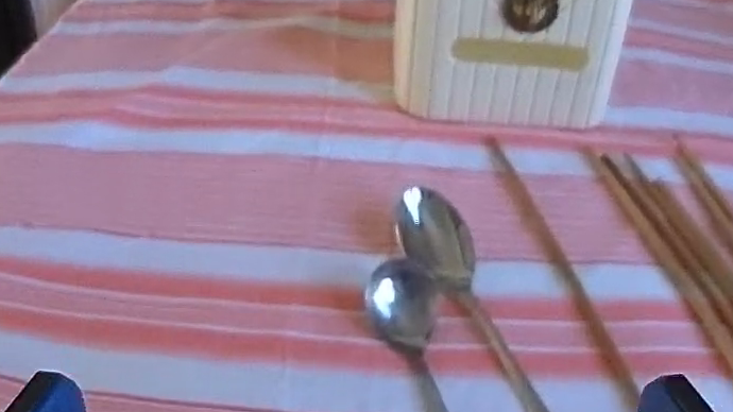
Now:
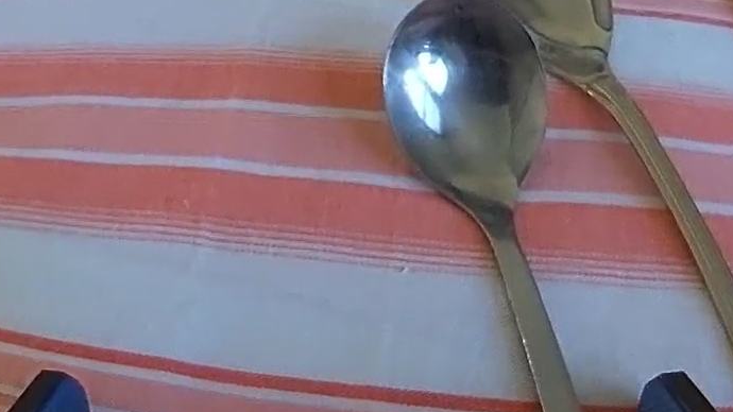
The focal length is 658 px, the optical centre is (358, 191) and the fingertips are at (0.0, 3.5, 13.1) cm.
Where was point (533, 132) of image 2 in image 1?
[431, 318]
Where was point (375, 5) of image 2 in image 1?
[359, 261]
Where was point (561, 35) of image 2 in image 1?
[448, 274]
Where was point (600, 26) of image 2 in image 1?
[467, 268]
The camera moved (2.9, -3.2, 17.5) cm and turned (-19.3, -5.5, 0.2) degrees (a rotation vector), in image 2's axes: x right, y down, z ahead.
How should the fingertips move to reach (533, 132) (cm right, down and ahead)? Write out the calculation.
Same point in image 1: (431, 318)
Lens distortion: too large to triangulate
Depth by eye ~ 13.0 cm
Right of the camera = (x - centre x) * depth / focal length = (533 - 358) * 13.0 / 658 = 3.5 cm
Down from the camera = (y - centre y) * depth / focal length = (132 - 191) * 13.0 / 658 = -1.2 cm
From the fingertips = (right, down, depth) - fingertips = (3.5, -1.2, 13.0) - (0.0, 3.5, 13.1) = (3.5, -4.7, -0.1) cm
Would the fingertips close on that exact spot? no
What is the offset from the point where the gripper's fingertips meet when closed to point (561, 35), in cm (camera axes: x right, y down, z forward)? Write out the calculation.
Same point in image 1: (448, 274)
Lens distortion: too large to triangulate
Depth by eye ~ 14.9 cm
Right of the camera ~ 4.9 cm
Down from the camera ~ -3.7 cm
From the fingertips = (right, down, depth) - fingertips = (4.9, -3.7, 14.9) - (0.0, 3.5, 13.1) = (4.9, -7.2, 1.8) cm
Would the fingertips close on that exact spot? no
